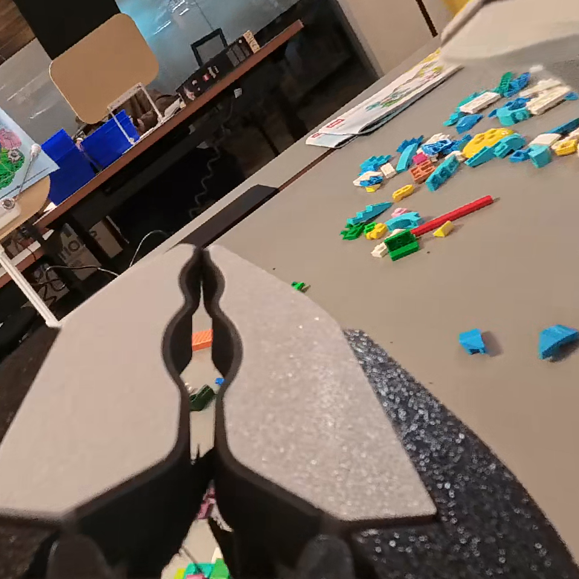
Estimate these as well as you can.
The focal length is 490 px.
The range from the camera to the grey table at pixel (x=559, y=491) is 0.154 metres.
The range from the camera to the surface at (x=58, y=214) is 1.629 metres.
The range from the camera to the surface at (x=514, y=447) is 0.171 metres.
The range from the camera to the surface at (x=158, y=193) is 1.789 metres.
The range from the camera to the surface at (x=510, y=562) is 0.066 metres.
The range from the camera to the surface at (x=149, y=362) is 0.084 metres.
